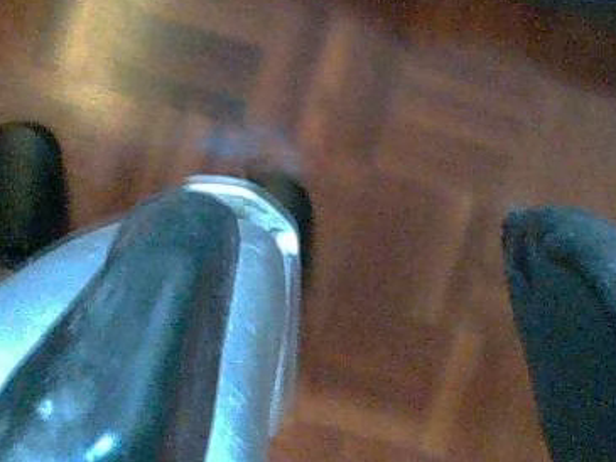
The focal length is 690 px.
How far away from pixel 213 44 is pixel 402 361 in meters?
0.367

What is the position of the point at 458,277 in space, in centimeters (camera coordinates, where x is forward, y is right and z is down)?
(67.7, 15.1, 4.6)

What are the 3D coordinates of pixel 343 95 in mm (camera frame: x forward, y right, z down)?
(643, 34, -132)

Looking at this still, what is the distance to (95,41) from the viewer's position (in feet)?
2.063

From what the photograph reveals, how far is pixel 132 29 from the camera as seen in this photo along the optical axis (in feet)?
2.058

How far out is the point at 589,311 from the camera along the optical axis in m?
0.072

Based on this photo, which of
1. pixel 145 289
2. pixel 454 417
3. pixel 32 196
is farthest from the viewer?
pixel 454 417

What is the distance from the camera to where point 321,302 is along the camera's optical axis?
679 millimetres

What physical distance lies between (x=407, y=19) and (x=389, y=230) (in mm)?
206

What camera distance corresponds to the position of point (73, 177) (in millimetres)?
652

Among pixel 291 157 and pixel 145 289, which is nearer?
pixel 145 289

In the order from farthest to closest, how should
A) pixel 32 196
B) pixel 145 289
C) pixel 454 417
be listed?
pixel 454 417
pixel 32 196
pixel 145 289

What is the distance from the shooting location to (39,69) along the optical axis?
24.83 inches

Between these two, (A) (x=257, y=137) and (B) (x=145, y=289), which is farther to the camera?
(A) (x=257, y=137)

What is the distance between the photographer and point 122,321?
0.065 meters

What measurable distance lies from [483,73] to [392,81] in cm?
9.0

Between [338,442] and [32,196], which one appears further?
[338,442]

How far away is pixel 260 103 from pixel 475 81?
0.210 meters

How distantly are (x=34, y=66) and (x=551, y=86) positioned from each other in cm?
49.6

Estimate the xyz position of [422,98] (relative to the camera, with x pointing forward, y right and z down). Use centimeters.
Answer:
(64.3, 11.1, -12.9)

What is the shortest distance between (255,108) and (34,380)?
59.7 centimetres

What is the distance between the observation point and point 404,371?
2.278 ft

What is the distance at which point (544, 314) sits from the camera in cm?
8.7
